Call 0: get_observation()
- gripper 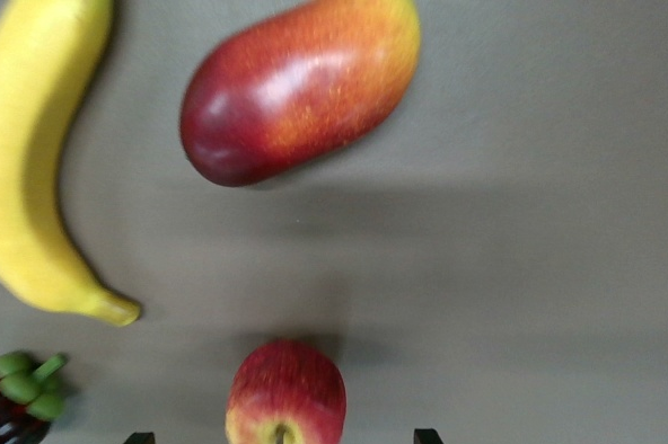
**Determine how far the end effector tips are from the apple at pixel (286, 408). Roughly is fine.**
Estimated at 68 mm.

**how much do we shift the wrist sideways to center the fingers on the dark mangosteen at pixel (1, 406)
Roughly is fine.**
Best guess: 179 mm to the left.

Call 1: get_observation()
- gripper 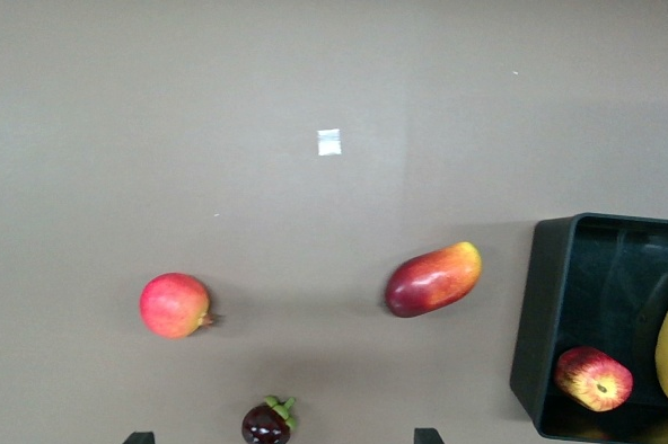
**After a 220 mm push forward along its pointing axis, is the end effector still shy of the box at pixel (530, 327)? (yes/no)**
Yes.

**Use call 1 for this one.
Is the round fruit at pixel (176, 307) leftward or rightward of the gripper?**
Left, I think.

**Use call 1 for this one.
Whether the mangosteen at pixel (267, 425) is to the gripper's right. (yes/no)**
No.

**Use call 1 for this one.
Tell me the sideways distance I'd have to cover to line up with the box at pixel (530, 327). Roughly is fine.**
It comes to 262 mm to the right.

